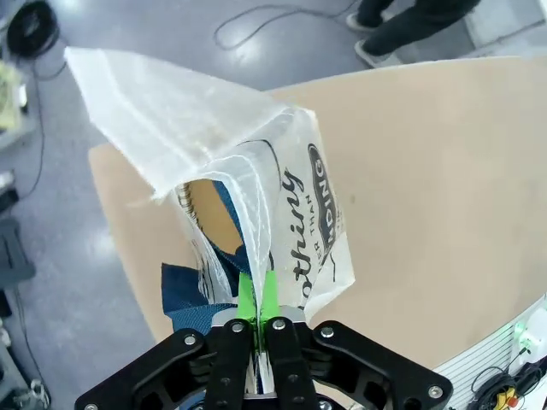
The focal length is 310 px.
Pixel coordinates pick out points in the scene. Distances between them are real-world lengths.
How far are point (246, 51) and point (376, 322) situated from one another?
118.2 centimetres

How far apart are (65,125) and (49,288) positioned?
82.6 centimetres

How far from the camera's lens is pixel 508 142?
0.479 m

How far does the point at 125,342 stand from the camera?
133.5 cm

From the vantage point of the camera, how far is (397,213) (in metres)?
0.474

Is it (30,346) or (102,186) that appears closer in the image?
(102,186)

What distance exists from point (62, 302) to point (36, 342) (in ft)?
1.352

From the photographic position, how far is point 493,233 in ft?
1.640

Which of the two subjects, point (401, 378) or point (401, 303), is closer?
point (401, 378)

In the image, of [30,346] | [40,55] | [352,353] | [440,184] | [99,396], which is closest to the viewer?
[99,396]

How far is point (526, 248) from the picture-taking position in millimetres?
519

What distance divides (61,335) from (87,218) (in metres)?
0.707

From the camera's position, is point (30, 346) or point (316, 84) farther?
point (30, 346)

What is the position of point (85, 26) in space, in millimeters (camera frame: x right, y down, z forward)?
(-916, -897, 1126)

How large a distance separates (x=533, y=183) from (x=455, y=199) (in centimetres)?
24.8

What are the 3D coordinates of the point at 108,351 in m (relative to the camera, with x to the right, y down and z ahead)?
(-0.859, 0.741, 1.335)

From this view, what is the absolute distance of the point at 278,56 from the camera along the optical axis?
1.240 meters

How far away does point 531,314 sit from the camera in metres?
0.713

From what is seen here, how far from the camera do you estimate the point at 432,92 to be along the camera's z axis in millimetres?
454

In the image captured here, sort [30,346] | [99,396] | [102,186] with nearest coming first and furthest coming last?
1. [99,396]
2. [102,186]
3. [30,346]

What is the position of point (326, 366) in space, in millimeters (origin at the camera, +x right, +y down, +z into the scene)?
(19, 56, 99)

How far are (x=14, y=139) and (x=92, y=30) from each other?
66.8 centimetres

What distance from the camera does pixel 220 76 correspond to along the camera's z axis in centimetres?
122.8
